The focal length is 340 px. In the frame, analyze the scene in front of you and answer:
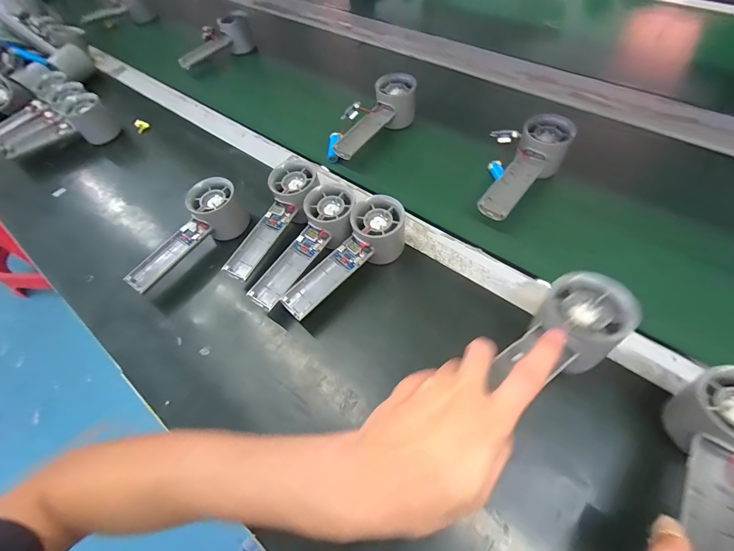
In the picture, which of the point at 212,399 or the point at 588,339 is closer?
the point at 588,339

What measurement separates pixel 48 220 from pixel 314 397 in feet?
1.644

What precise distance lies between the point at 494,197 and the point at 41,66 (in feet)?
2.562

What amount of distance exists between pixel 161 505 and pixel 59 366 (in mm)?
1612

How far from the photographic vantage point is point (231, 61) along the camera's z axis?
27.34 inches

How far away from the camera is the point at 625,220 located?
32.44 inches

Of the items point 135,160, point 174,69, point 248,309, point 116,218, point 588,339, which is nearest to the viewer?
point 588,339

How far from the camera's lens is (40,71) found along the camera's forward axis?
1.905 feet

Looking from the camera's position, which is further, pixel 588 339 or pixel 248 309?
pixel 248 309

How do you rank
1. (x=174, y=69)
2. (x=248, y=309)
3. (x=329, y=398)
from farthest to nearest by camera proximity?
(x=174, y=69) > (x=248, y=309) > (x=329, y=398)

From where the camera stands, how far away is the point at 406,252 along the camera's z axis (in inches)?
15.69

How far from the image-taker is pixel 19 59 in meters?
0.612

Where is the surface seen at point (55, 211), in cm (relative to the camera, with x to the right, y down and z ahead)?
(-46.5, -9.5, 51.3)

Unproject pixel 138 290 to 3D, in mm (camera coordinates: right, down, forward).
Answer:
(-256, 17, 384)

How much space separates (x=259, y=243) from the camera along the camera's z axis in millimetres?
400

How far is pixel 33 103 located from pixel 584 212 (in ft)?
3.754

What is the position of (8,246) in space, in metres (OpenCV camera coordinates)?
(-1.194, -0.097, 1.142)

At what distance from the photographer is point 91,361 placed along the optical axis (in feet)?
4.514

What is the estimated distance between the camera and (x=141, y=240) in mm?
451

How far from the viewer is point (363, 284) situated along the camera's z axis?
0.387 metres

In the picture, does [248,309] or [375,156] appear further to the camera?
[375,156]

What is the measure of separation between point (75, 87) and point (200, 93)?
0.914ft

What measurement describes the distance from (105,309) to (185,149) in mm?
297
